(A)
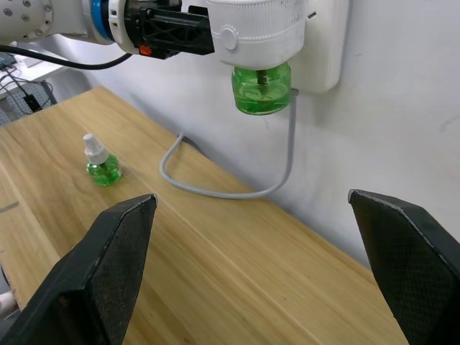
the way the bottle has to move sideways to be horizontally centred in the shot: right.
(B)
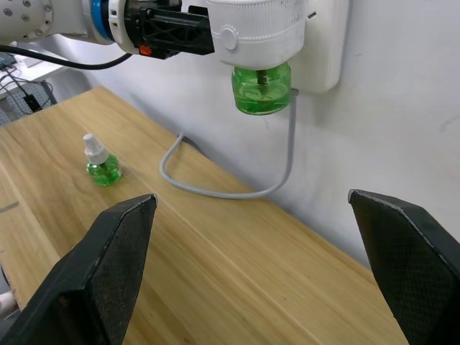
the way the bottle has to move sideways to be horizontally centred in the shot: right.
